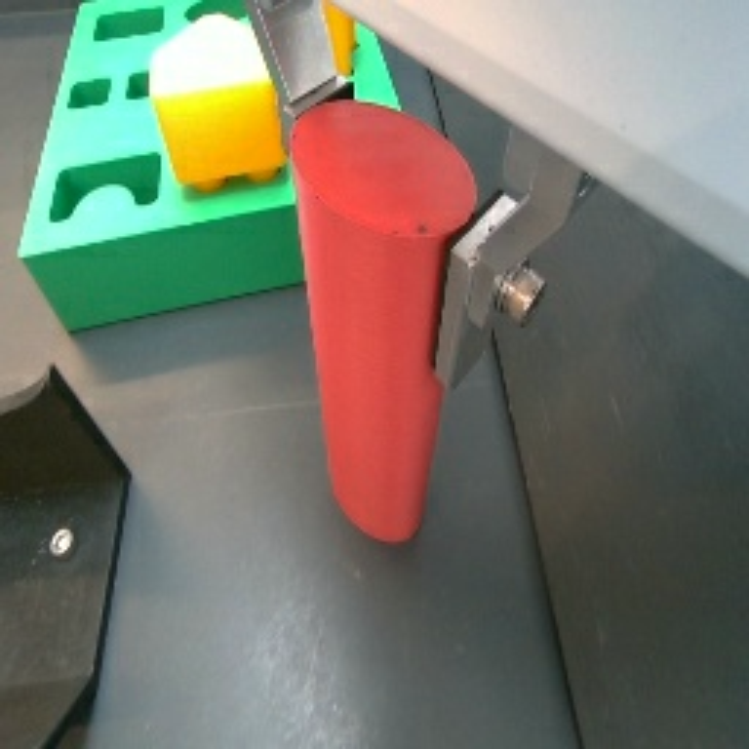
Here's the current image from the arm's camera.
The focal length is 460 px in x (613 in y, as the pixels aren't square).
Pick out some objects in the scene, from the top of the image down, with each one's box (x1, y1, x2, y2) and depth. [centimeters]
1. green shape sorter block: [18, 0, 398, 331], 25.1 cm
2. yellow toy block: [322, 0, 357, 76], 30.3 cm
3. yellow toy block: [149, 15, 287, 190], 22.5 cm
4. black plastic bracket: [0, 369, 129, 749], 22.9 cm

